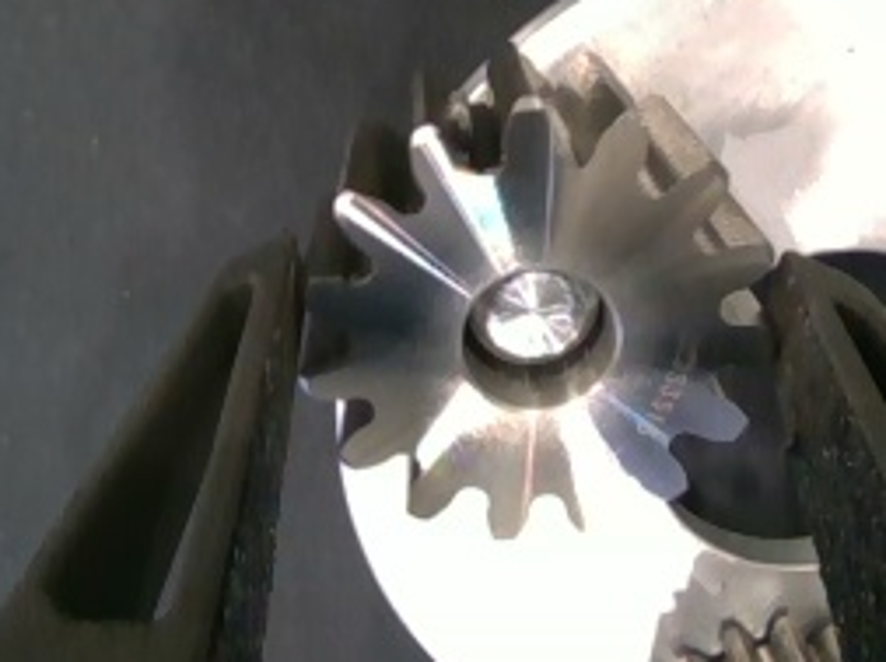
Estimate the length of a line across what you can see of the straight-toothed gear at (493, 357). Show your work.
True span ≈ 4.9 cm
Endpoints: (371, 464), (715, 165)
Apparent span = √((715 − 371)² + (464 − 165)²) = 456 px
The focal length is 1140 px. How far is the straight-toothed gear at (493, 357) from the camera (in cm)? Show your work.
Distance from the camera = focal length × true span / apparent span = 1140 × 4.9 / 456 = 12.2 cm
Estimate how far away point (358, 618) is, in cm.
17.9
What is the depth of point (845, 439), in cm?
10.1
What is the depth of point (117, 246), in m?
0.152
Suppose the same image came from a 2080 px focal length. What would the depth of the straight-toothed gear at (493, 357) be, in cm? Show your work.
Distance from the camera = focal length × true span / apparent span = 2080 × 4.9 / 456 = 22.4 cm
